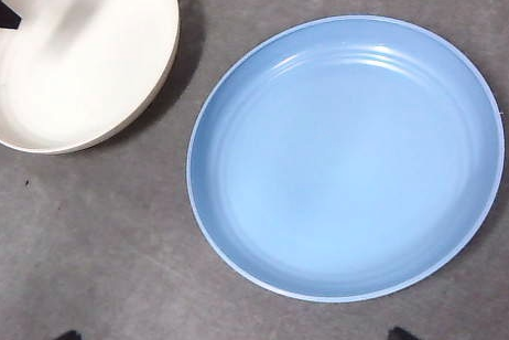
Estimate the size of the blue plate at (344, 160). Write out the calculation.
Actual size ≈ 19.7 cm
Edges: (188, 158), (502, 158)
Size in the image = 502 - 188 = 314 px
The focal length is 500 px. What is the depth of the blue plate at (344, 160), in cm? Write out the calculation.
Distance = focal length * actual size / size in the image = 500 * 19.7 / 314 = 31.4 cm
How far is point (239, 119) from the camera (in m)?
0.366
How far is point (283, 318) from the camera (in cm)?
32.4
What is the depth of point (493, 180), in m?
0.289
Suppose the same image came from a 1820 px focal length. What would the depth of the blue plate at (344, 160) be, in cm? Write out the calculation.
Distance = focal length * actual size / size in the image = 1820 * 19.7 / 314 = 114.2 cm
